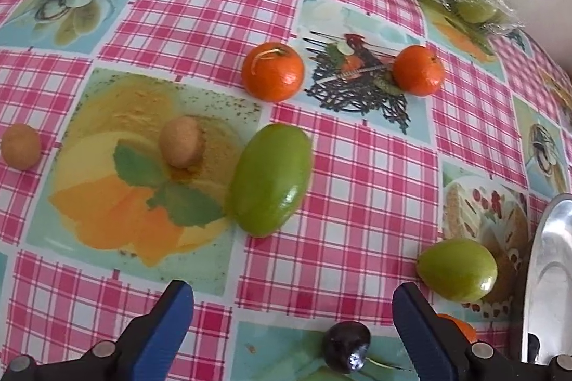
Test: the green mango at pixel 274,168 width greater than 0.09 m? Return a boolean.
False
